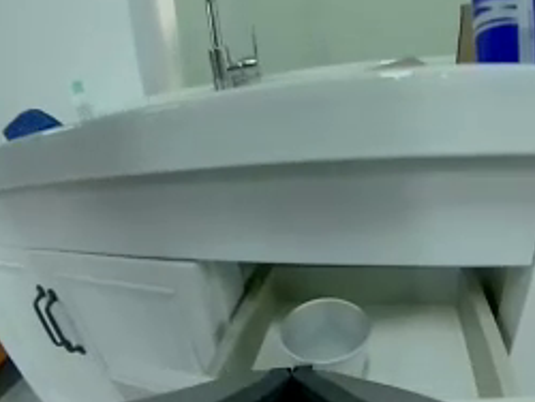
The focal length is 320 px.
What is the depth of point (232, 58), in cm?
62.1
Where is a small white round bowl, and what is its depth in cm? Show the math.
Pixel: (324, 332)
Edge pixels: (281, 331), (369, 331)
Size in the image = 369 - 281 = 88 px
Physical size: about 8.5 cm
Distance from the camera = focal length * physical size / size in the image = 320 * 8.5 / 88 = 30.9 cm
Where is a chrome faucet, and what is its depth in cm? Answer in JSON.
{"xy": [219, 63], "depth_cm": 60.4}
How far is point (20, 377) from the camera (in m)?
0.876
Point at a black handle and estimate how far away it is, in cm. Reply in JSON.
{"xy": [56, 319], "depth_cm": 42.8}
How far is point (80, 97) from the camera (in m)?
0.681
